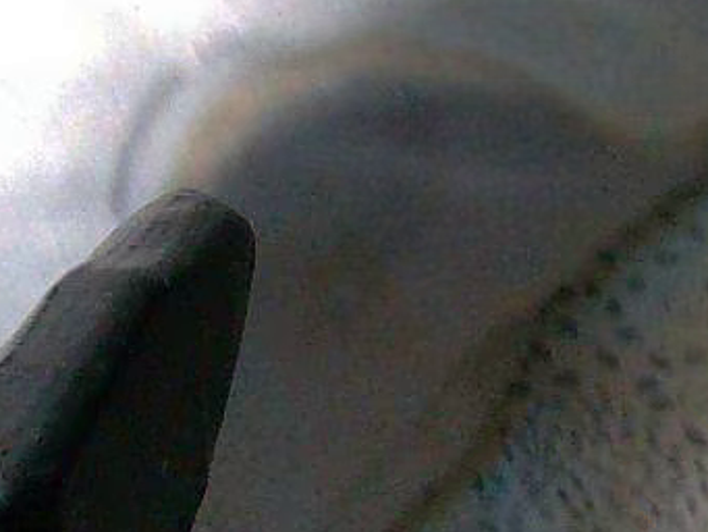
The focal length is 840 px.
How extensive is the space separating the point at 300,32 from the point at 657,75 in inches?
4.40

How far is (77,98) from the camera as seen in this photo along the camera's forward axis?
0.451 ft

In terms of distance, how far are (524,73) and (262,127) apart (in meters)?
0.067

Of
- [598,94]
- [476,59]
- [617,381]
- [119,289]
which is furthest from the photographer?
[617,381]

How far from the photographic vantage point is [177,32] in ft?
0.473

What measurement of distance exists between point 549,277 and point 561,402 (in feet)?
0.188

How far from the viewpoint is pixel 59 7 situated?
152mm

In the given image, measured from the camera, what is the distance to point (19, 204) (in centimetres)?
13.2

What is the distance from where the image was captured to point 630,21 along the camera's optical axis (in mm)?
200

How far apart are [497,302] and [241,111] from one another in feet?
0.271

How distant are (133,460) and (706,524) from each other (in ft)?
0.633

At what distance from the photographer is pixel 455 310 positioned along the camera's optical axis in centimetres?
18.2

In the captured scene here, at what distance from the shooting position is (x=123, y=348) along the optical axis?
0.231ft

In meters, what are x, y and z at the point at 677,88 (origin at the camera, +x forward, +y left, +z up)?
(0.224, -0.091, 0.049)

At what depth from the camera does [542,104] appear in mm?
184

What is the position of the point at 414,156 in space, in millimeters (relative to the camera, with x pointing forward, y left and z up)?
(160, -12, 21)

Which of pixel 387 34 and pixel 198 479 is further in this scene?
pixel 387 34

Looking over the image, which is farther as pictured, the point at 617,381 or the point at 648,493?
the point at 617,381

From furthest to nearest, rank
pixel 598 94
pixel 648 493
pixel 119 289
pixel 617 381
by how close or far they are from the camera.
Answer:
1. pixel 617 381
2. pixel 648 493
3. pixel 598 94
4. pixel 119 289

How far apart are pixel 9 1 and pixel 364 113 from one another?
66mm

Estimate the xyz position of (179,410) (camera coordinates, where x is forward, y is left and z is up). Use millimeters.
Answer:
(81, 16, -13)

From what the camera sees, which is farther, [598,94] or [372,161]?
[598,94]

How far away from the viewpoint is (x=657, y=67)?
0.213 m
